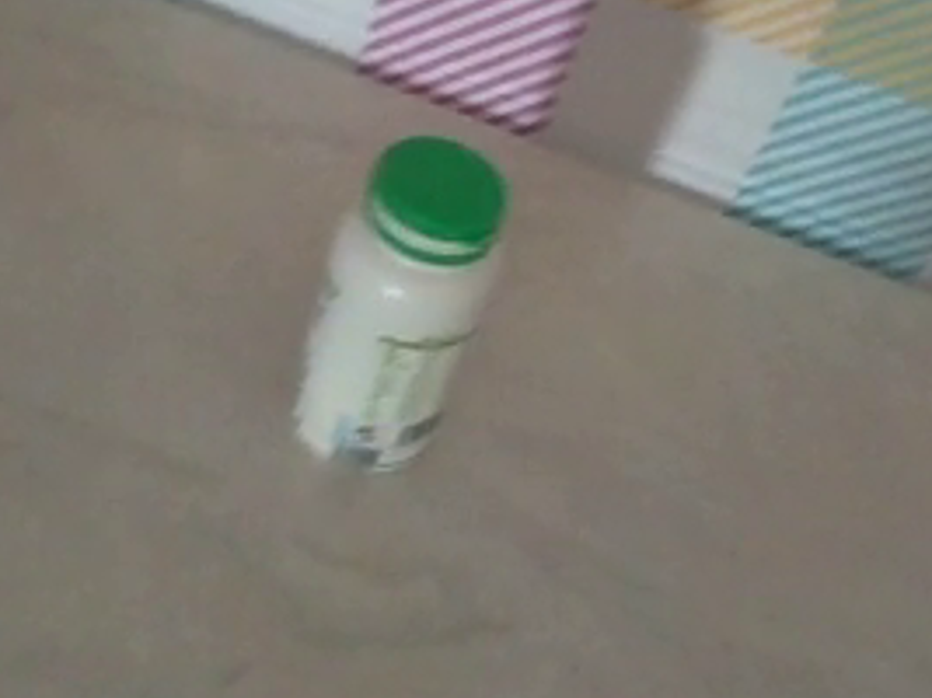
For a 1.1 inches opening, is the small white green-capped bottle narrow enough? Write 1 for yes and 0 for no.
0

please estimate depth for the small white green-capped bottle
Estimated at 15.4 inches.

